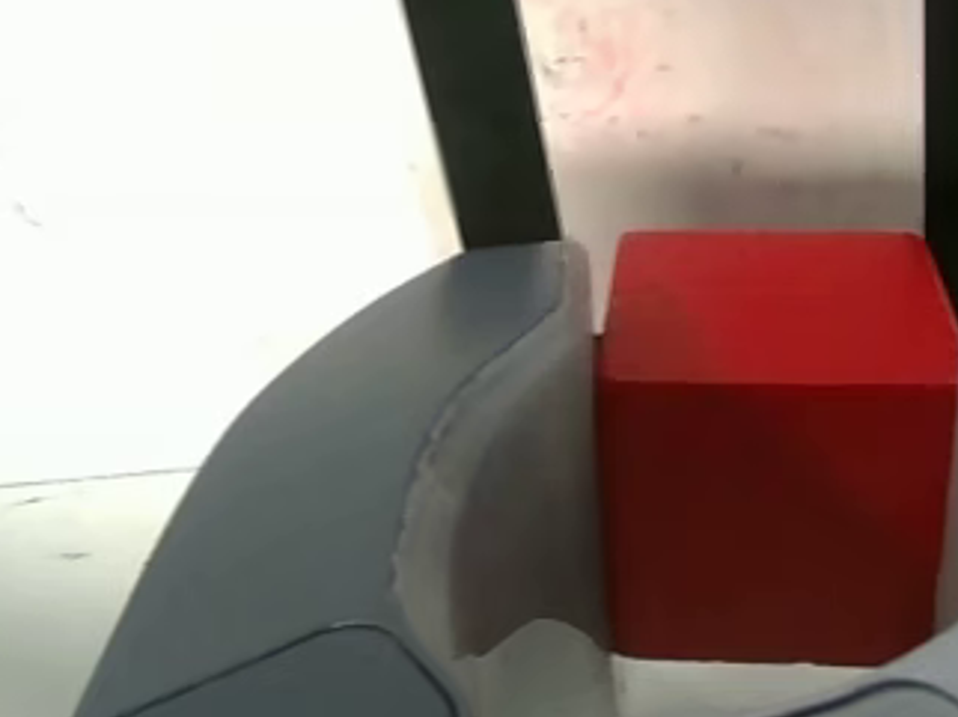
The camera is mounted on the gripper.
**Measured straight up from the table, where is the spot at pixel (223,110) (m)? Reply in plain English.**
Measured up from the table, the spot at pixel (223,110) is at 0.000 m.

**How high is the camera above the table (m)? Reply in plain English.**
The camera is 0.178 m above the table.

